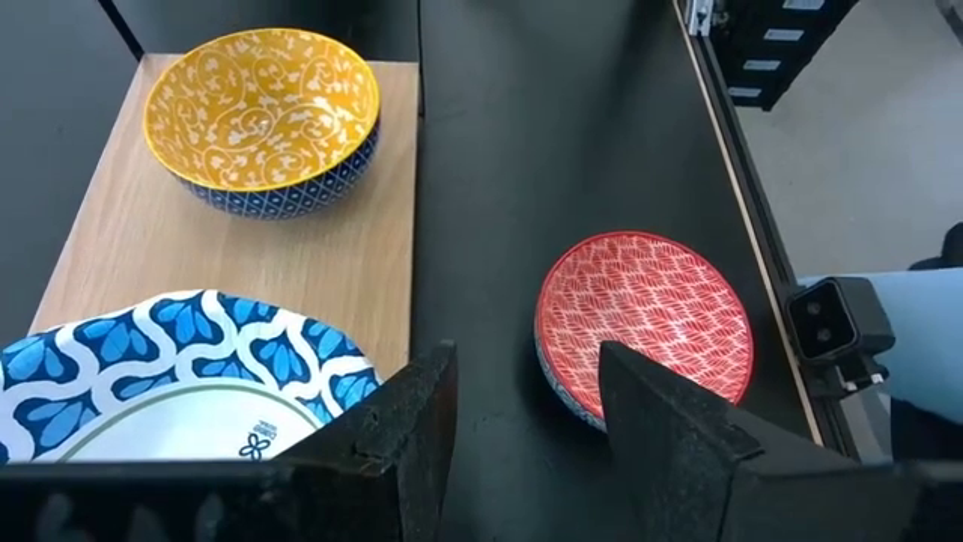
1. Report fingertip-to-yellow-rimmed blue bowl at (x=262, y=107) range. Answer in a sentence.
From the end effector fingertips to the yellow-rimmed blue bowl at (x=262, y=107) it is 27.4 centimetres.
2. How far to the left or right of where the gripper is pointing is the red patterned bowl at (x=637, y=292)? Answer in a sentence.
To line the gripper up with the red patterned bowl at (x=637, y=292), it needs to move 8.8 centimetres to the right.
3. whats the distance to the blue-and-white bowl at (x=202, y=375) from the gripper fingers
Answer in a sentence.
Right now, the blue-and-white bowl at (x=202, y=375) is 17.5 centimetres from the gripper tips.
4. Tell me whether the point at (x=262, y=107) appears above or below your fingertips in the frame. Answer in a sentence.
The point at (x=262, y=107) appears above the fingertips in the frame.
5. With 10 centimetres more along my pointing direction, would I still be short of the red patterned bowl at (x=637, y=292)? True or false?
True
